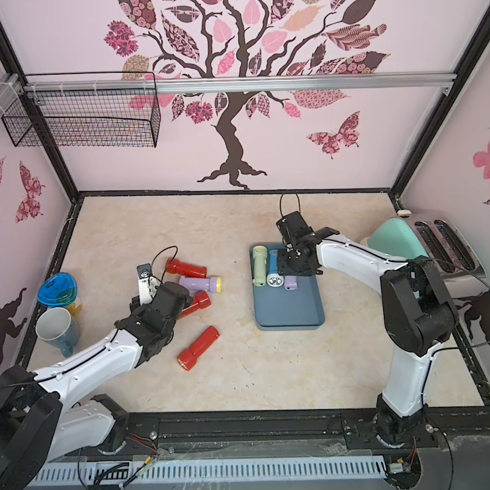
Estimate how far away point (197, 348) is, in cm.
85.1
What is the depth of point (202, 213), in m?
1.182
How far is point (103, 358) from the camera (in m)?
0.532
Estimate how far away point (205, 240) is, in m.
1.114
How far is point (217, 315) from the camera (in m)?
0.938
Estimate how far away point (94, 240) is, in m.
1.109
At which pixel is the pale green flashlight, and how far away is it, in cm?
(257, 253), 102.0 cm
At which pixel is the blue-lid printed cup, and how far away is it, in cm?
(59, 289), 87.9 cm
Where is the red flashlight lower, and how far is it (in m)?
(186, 361), 0.822 m
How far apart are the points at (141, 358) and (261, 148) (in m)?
0.798
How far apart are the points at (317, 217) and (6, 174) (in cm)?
93.4
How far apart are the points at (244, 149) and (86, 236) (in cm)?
60.0
